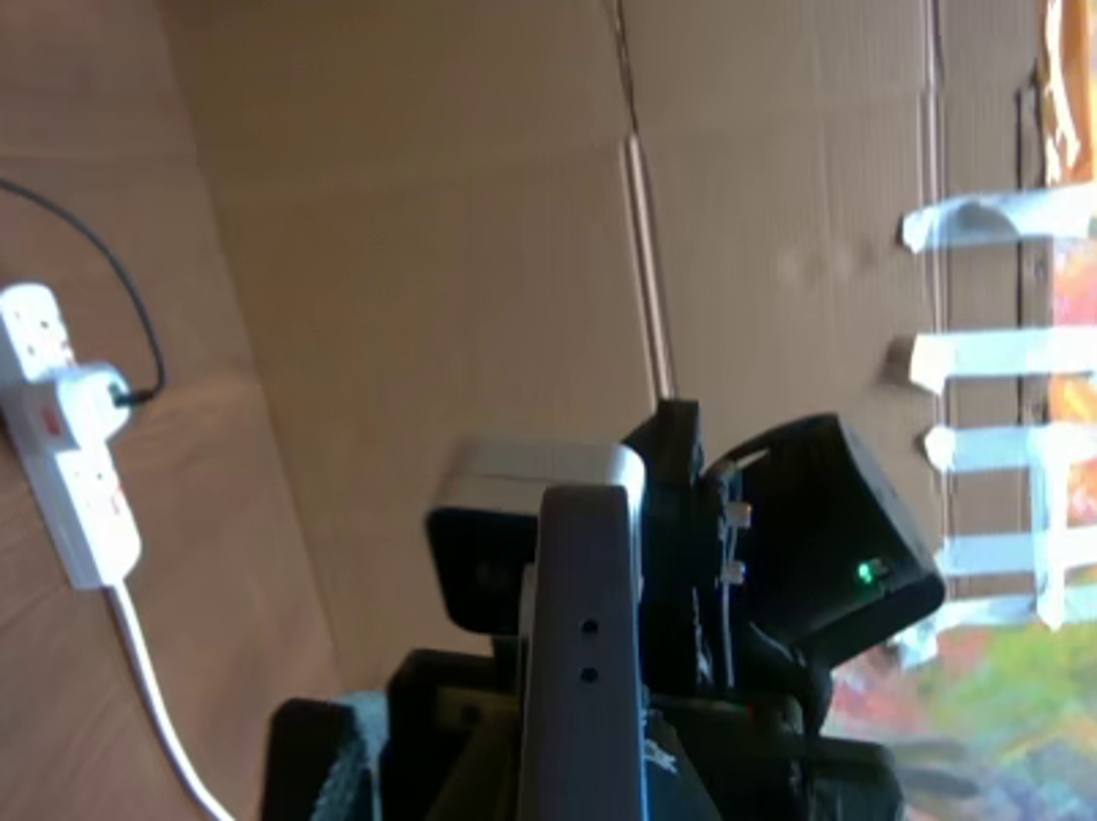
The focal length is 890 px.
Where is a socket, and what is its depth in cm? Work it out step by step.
Position in the image: (17, 325)
Edge pixels: (4, 291), (109, 584)
Span in the image = sqrt((109 - 4)^2 + (584 - 291)^2) = 311 px
Actual span ≈ 20.3 cm
Depth = focal length * actual span / span in the image = 890 * 20.3 / 311 = 58.1 cm
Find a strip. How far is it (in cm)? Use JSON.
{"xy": [1041, 347], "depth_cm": 95.5}
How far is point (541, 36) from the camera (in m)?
0.86
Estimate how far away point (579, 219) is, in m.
0.91
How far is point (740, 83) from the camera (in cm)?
86.6
